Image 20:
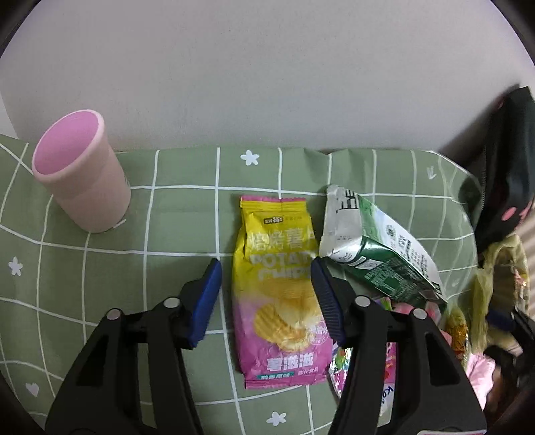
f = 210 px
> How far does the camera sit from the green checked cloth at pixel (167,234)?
12.7 centimetres or so.
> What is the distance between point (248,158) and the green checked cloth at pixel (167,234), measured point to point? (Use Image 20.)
Just about 8.9 centimetres.
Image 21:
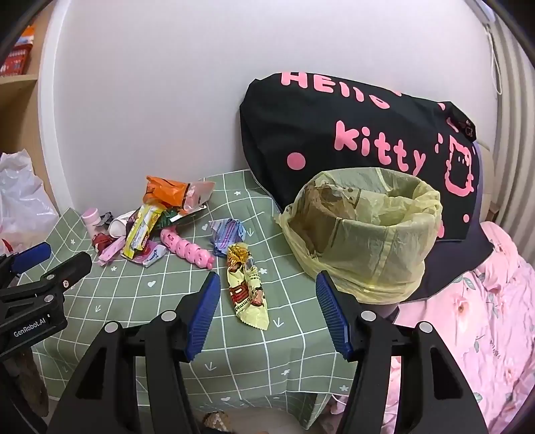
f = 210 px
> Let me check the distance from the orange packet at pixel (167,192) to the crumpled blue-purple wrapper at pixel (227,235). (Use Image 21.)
Estimated: 13.1 centimetres.
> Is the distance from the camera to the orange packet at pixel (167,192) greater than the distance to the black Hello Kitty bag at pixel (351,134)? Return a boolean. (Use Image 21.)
false
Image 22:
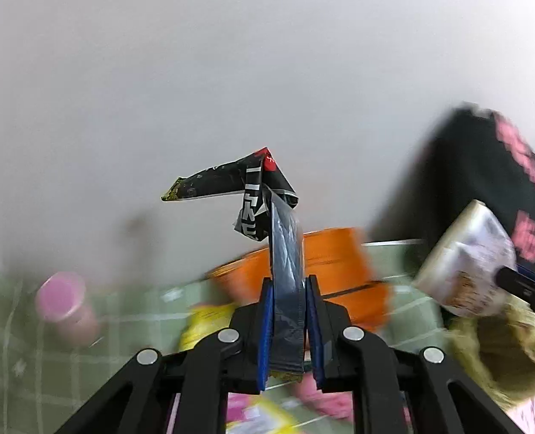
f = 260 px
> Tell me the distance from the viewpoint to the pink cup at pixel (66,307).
It's roughly 17.2 centimetres from the lens.
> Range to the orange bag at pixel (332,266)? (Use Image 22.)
Around 29.3 centimetres.
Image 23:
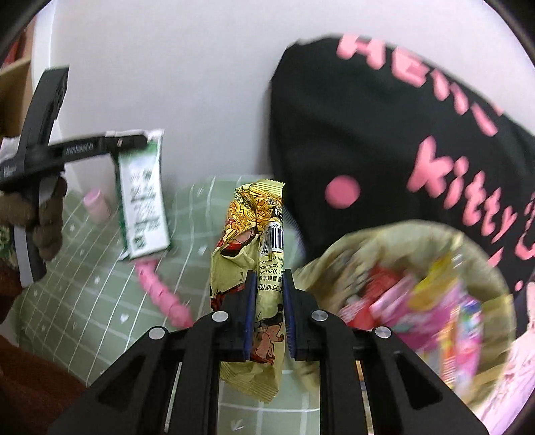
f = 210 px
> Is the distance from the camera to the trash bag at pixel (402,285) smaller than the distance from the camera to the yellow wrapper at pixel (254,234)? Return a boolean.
false
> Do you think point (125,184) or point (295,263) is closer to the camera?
Point (125,184) is in front.
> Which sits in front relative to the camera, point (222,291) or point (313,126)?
I'd say point (222,291).
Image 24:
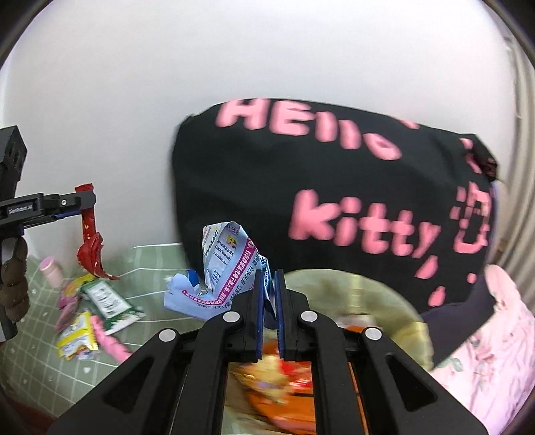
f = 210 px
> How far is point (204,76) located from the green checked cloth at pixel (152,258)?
32.4 centimetres
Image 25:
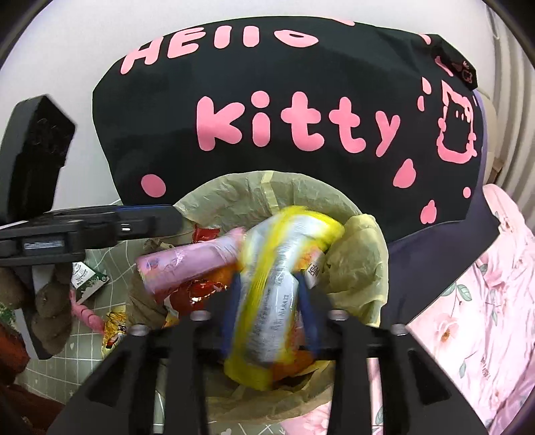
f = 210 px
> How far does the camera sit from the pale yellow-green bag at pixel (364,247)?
I'd say 12.0 centimetres.
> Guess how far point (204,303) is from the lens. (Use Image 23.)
Its depth is about 26.1 centimetres.
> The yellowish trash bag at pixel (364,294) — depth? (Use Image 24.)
Looks like 21.8 centimetres.
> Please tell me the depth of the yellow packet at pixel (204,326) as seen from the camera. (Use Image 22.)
Roughly 25.0 centimetres from the viewpoint.
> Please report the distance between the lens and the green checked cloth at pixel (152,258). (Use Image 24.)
Close to 33.9 centimetres.
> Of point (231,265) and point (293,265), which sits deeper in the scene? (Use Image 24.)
It would be point (293,265).
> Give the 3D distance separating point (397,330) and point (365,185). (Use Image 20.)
16.1 centimetres
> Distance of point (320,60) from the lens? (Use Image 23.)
Depth: 19.2 centimetres.
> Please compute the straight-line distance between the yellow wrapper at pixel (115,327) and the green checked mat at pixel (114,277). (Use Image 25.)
The distance is about 11.5 centimetres.
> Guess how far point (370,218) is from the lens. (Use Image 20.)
Looks like 13.9 centimetres.
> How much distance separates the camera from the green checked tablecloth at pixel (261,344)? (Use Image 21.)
22.0 centimetres.
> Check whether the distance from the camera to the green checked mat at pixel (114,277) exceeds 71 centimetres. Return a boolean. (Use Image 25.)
false
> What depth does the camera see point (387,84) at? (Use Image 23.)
Roughly 17.6 centimetres from the viewpoint.
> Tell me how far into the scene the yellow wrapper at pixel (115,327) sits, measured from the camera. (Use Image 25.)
Approximately 21.4 centimetres.
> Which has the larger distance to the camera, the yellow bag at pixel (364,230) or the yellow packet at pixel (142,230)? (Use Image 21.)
The farther one is the yellow packet.
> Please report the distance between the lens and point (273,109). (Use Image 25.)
Somewhere near 20.7 centimetres.
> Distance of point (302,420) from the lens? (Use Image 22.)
Point (302,420) sits about 19.7 centimetres away.
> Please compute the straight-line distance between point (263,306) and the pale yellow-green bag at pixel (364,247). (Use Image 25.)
The distance is about 7.2 centimetres.
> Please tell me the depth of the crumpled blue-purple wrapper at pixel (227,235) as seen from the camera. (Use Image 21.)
Maybe 36.2 centimetres.
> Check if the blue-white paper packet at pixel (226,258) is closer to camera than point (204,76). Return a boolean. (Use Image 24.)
true
